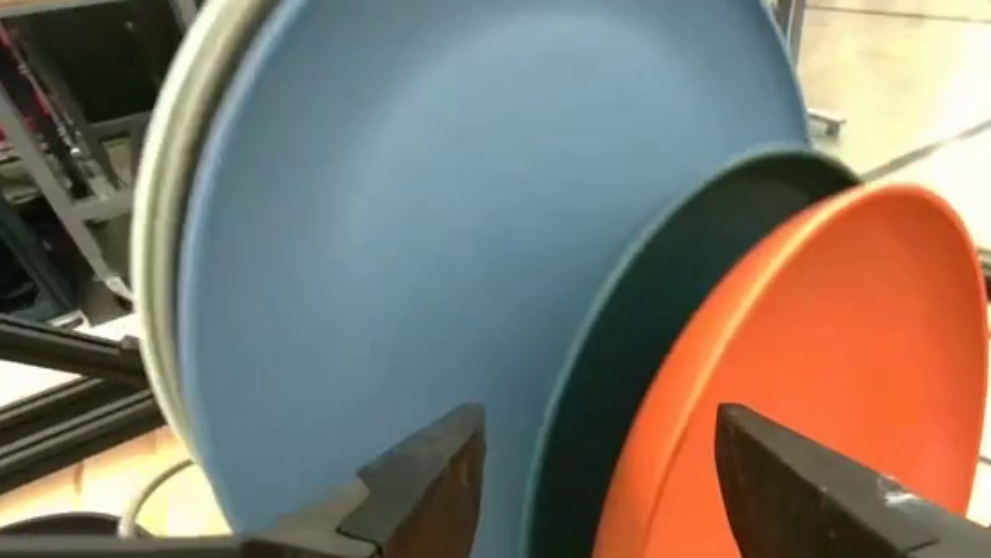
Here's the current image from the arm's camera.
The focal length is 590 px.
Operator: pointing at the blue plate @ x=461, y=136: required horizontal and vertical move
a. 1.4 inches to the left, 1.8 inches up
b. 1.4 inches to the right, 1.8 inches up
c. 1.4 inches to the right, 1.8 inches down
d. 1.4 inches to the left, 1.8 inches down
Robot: a. 1.4 inches to the left, 1.8 inches up
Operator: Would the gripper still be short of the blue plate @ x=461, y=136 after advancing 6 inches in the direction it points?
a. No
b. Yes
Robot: a. No
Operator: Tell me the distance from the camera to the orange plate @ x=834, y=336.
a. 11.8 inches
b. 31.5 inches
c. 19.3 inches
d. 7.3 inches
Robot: d. 7.3 inches
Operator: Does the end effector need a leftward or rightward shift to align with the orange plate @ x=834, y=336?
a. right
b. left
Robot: a. right
